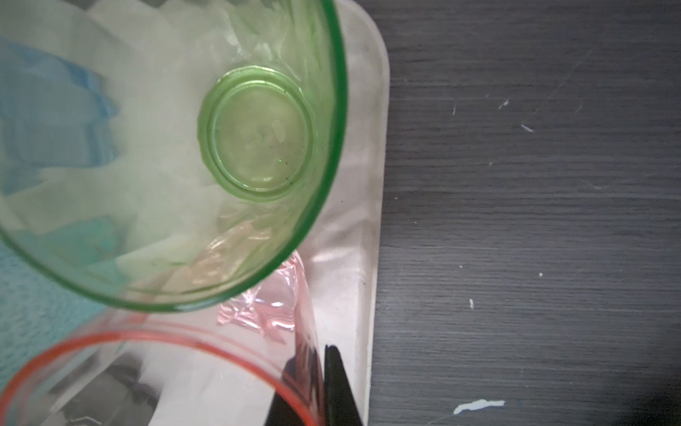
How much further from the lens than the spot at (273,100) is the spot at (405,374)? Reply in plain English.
Around 35 mm, I think.

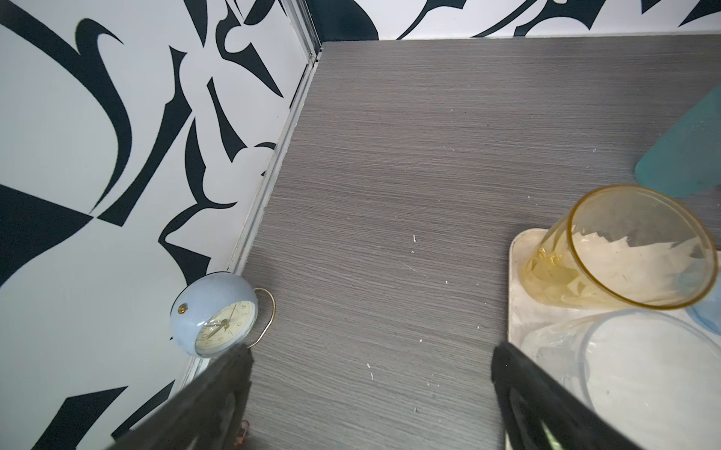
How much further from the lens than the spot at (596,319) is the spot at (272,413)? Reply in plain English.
Around 133 mm, I think.

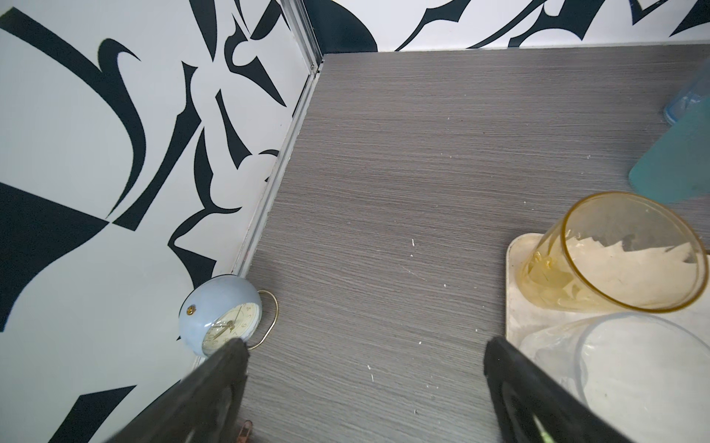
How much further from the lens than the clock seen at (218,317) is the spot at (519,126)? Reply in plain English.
Around 117 mm, I think.

